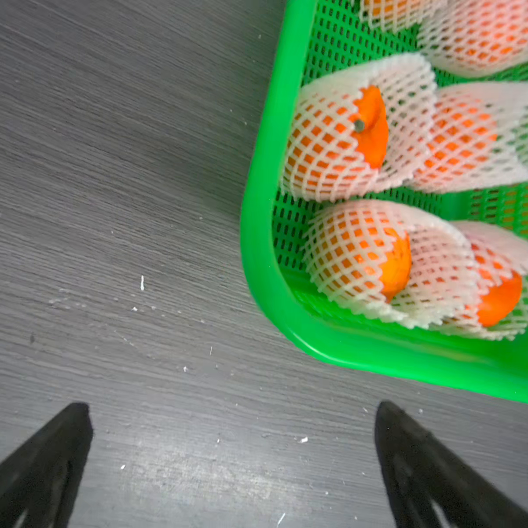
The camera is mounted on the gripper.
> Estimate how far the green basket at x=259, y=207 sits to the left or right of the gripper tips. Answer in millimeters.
16 right
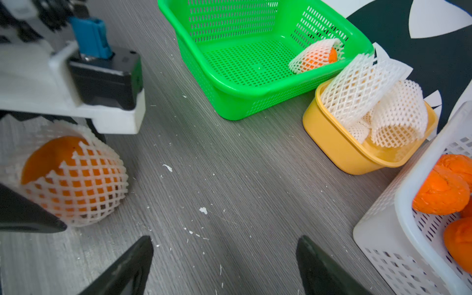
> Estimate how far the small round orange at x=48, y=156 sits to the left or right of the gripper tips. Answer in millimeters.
157 left
